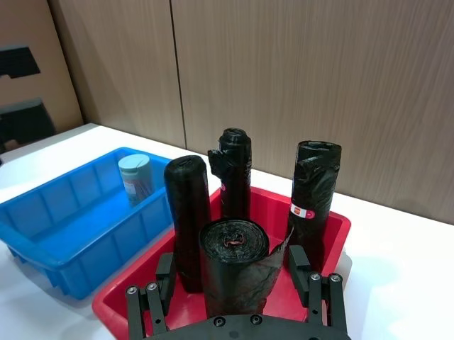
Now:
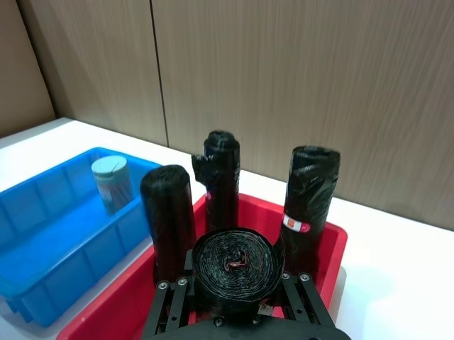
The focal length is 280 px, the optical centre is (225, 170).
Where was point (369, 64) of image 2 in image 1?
[372, 67]
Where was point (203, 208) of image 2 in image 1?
[218, 199]
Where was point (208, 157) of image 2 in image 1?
[222, 151]
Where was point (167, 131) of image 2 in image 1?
[185, 134]
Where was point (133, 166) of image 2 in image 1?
[155, 163]
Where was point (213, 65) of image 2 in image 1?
[228, 72]
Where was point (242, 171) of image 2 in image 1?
[255, 171]
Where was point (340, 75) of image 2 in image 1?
[346, 78]
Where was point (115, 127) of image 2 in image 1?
[138, 131]
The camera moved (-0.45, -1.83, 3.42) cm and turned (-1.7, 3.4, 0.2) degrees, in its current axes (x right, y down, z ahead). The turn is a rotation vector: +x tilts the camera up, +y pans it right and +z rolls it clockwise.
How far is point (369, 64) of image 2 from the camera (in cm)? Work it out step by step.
In image 1: (372, 67)
Lens distortion: small
With the camera's turn undone = (372, 67) rotated by (1.7, -3.4, -0.2) degrees = (353, 60)
Parallax in x = 353 - 369 = -16 px
Pixels from centre = 353 - 225 = 128 px
Depth = (focal length * move right - pixels from centre * move ahead) / parallax = (280 * (-0.45) - 128 * 3.42) / (-16) = (-126 - 437.76) / (-16) = -563.76 / (-16) = 35.2 cm
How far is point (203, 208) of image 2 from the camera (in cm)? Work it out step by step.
In image 1: (218, 199)
Lens distortion: small
With the camera's turn undone = (218, 199) rotated by (1.7, -3.4, -0.2) degrees = (201, 191)
Parallax in y = 191 - 208 = -17 px
Pixels from centre = 191 - 170 = 21 px
Depth = (focal length * move down - pixels from centre * move ahead) / parallax = (280 * (-1.83) - 21 * 3.42) / (-17) = (-512.4 - 71.82) / (-17) = -584.22 / (-17) = 34.4 cm
